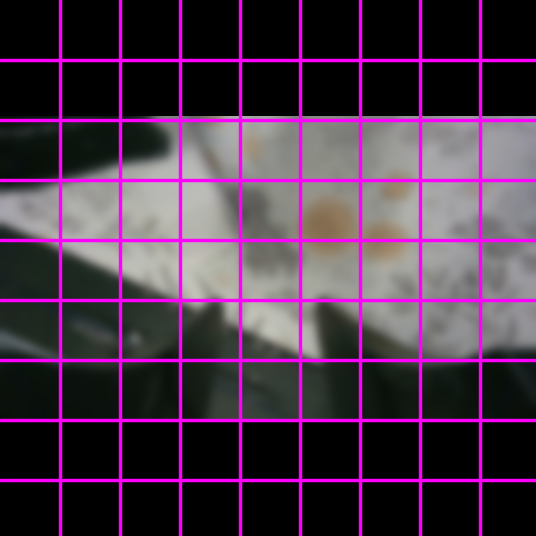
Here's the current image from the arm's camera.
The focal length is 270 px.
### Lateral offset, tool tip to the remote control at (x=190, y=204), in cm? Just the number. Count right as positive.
-5.7

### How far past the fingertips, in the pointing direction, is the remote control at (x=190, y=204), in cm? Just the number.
8.0

